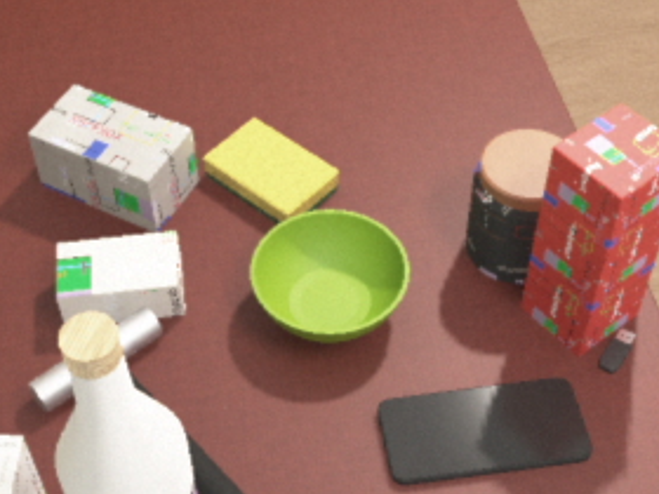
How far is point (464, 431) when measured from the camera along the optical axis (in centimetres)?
89.3

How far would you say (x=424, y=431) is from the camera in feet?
2.928

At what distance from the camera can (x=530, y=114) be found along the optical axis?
1.115 metres

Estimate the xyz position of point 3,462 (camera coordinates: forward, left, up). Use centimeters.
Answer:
(78.6, 21.7, -14.4)

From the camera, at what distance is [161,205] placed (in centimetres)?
101.4

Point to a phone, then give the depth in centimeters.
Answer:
(483, 431), 89.3 centimeters

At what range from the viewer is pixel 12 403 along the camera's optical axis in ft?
3.011

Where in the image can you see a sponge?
(271, 172)

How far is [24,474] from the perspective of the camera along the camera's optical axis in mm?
805

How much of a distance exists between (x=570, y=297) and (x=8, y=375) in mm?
439

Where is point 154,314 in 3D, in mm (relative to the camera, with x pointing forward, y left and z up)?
(965, 142, -54)

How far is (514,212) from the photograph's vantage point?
0.924m

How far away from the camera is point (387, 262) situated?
97.3cm
